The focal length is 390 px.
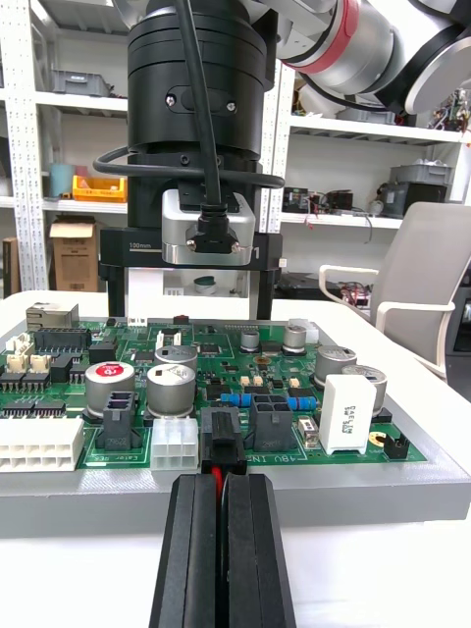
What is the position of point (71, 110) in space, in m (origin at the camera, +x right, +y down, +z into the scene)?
(-0.926, -1.166, 2.194)

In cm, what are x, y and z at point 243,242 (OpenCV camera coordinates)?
(0.5, -3.0, 16.7)

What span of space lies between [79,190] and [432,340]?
1.97 m

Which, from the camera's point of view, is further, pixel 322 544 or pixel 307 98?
pixel 307 98

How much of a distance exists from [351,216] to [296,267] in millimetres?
518

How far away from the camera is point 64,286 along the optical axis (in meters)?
2.35

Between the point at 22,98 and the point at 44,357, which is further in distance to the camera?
the point at 22,98

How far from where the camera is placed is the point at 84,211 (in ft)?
7.68

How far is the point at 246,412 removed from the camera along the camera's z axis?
6.01 inches

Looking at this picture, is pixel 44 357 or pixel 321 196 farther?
pixel 321 196

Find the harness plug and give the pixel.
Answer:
[223,442]

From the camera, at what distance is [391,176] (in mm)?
2712

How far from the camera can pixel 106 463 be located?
0.391 feet

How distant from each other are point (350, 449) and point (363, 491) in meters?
0.02

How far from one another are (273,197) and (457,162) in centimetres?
126.6

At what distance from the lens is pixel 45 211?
7.310 feet

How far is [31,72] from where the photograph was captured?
1963mm

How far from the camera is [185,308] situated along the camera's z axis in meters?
0.79
